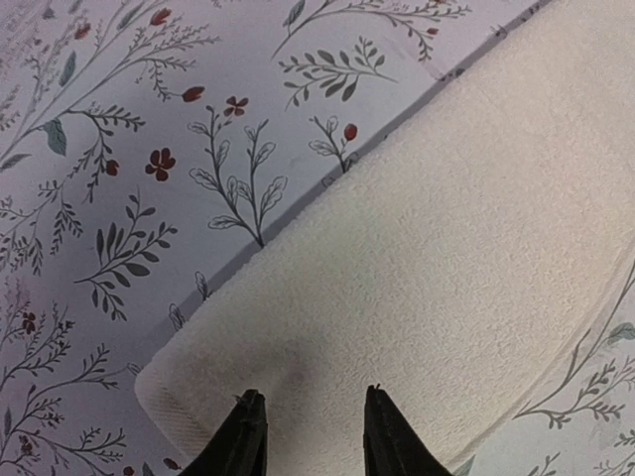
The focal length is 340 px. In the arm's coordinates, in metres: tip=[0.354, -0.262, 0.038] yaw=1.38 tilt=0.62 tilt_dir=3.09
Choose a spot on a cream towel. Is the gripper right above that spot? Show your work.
Cream towel: at (448, 268)
Where the gripper would land: (322, 382)
Error right in the picture ≈ 0.050 m
Error up in the picture ≈ 0.042 m
Picture right, in the arm's axes = (cos(yaw), sin(yaw)) = (cos(1.38), sin(1.38)) = (0.190, 0.982)
Picture up, in the arm's axes = (-sin(yaw), cos(yaw)) = (-0.982, 0.190)
Move = error right × picture right + error up × picture up = 0.050 × (0.190, 0.982) + 0.042 × (-0.982, 0.190) = (-0.032, 0.057) m
New position = tip + move = (0.354, -0.262) + (-0.032, 0.057) = (0.322, -0.205) m
Length of the move = √((-0.032)² + 0.057²) = 0.065 m
Lined up (within 0.02 m)? 0.065 ≥ 0.02, so no
